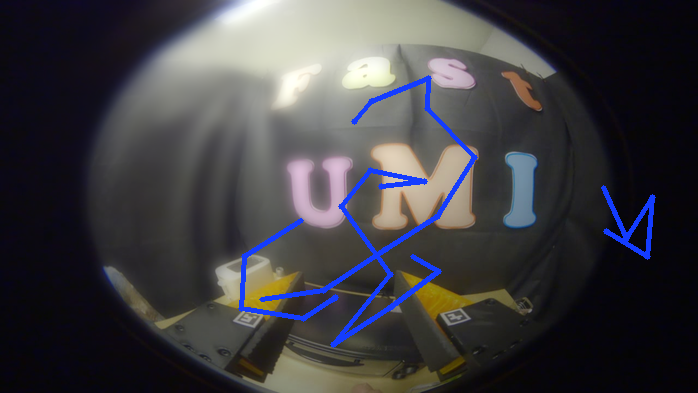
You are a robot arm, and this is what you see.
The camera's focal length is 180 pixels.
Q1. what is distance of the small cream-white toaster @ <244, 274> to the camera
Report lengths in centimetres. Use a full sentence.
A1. The distance from the camera to the small cream-white toaster @ <244, 274> is 44.5 centimeters.

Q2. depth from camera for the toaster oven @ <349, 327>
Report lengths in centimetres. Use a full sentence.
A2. Along the camera's viewing axis, the toaster oven @ <349, 327> is 39.2 centimeters out.

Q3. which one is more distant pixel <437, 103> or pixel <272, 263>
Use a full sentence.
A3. Of the two, pixel <437, 103> and pixel <272, 263>, the farther is pixel <272, 263>.

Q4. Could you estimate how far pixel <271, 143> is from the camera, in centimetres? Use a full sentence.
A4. Relative to the camera, pixel <271, 143> sits at a depth of 72.8 centimeters.

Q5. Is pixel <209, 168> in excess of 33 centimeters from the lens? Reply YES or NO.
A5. YES.

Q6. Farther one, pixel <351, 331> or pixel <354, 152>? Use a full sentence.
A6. Of pixel <351, 331> and pixel <354, 152>, the more distant from the viewpoint is pixel <354, 152>.

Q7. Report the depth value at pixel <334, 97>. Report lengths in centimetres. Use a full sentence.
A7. Relative to the camera, pixel <334, 97> sits at a depth of 60.6 centimeters.

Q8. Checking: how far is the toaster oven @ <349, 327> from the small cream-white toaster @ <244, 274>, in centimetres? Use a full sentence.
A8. The direct distance between the toaster oven @ <349, 327> and the small cream-white toaster @ <244, 274> works out to 36.7 centimeters.

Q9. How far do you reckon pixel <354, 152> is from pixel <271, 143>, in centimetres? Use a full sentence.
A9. The vector from pixel <354, 152> to pixel <271, 143> has a length of 42.0 centimeters.

